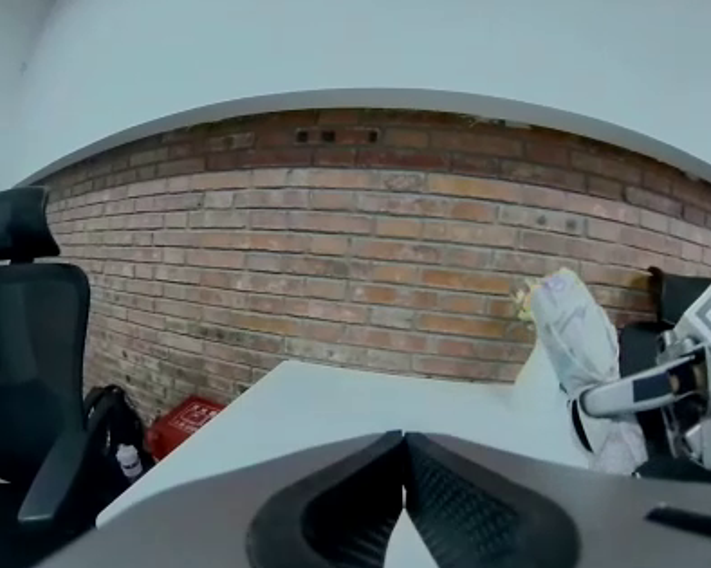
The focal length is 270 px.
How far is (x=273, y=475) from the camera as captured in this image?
0.238 ft

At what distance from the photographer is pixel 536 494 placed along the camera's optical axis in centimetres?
4.9

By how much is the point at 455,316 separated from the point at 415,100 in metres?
0.53

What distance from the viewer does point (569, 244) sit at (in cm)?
56.7

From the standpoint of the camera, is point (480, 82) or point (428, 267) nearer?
point (480, 82)

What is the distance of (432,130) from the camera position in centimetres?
62.3

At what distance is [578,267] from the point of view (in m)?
0.57

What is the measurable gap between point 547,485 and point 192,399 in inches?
43.83

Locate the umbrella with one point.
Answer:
[571,336]

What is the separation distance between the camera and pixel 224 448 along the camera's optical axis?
410 mm

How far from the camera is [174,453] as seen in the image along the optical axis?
0.38 m

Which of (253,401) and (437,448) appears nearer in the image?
(437,448)

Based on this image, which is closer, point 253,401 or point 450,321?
point 253,401

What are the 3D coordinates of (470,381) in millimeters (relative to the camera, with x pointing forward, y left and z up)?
(668, -307, -267)

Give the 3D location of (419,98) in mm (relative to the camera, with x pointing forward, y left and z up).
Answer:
(529, -129, 414)

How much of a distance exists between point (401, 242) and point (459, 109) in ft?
1.15

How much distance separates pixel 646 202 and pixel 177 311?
1504 millimetres

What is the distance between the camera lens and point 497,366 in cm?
64.6
